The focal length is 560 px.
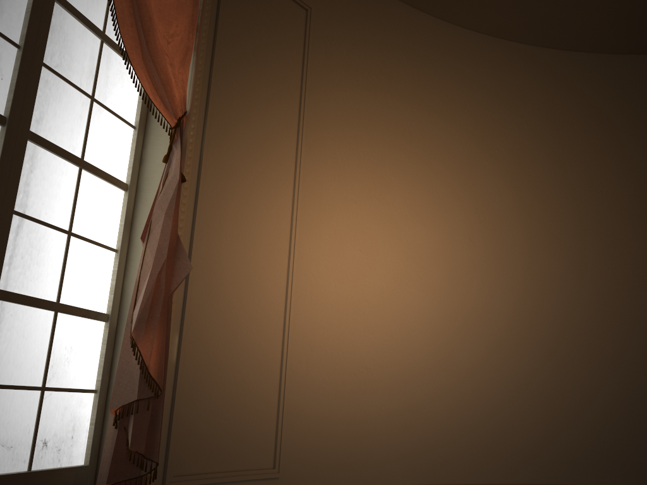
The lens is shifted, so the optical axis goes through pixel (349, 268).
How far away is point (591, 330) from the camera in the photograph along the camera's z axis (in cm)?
407

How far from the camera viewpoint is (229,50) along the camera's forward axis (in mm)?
2972

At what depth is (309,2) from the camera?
140 inches

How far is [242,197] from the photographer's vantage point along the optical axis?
294 cm

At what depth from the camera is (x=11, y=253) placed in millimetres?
2059

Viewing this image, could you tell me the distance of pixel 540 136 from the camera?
4387 mm

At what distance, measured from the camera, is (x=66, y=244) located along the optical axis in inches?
90.6

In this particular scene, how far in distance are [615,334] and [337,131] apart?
2.48m

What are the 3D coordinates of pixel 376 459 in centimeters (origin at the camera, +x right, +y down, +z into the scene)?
(16, 114, 333)

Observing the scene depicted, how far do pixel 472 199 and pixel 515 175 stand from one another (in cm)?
45

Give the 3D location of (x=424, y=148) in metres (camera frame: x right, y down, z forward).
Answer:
(0.53, -0.86, 3.99)

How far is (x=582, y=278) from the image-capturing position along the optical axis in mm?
4161

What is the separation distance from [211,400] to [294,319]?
26.6 inches

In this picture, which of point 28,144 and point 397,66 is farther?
point 397,66

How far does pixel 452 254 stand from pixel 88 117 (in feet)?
7.98

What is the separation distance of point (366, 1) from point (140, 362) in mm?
2978

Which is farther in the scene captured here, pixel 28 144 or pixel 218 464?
pixel 218 464

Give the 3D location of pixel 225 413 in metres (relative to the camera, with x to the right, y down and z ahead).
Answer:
(-0.59, 0.70, 2.69)

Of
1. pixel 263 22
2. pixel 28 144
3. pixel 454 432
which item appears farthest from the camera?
pixel 454 432

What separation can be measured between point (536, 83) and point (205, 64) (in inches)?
111

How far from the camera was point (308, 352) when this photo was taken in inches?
124

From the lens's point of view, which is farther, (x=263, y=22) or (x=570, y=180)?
(x=570, y=180)

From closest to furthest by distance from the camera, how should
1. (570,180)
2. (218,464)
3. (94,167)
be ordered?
(94,167) < (218,464) < (570,180)
